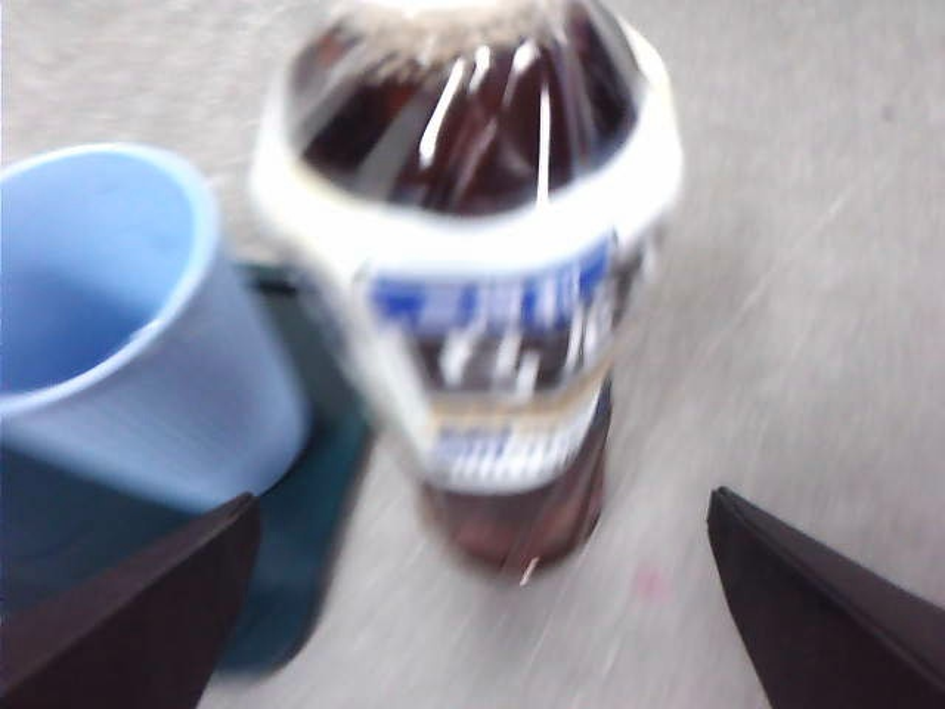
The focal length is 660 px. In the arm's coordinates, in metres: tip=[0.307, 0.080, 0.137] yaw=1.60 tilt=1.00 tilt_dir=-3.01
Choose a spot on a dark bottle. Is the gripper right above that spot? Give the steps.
Dark bottle: pixel (488, 282)
Where the gripper would land: (537, 648)
Error right in the picture ≈ 0.007 m (as if seen from straight overhead; perspective puts the point's pixel left of the landing spot)
Error up in the picture ≈ 0.007 m
Picture right, in the arm's axes = (cos(yaw), sin(yaw)) = (cos(1.60), sin(1.60)) = (-0.029, 1.000)
Picture up, in the arm's axes = (-sin(yaw), cos(yaw)) = (-1.000, -0.029)
Move = error right · picture right + error up · picture up = 0.007 · (-0.029, 1.000) + 0.007 · (-1.000, -0.029) = (-0.007, 0.007) m
Target = tip + move = (0.307, 0.080) + (-0.007, 0.007) = (0.300, 0.087) m
Distance to move = √((-0.007)² + 0.007²) = 0.010 m
Lined up (within 0.02 m)? 0.010 < 0.02, so yes
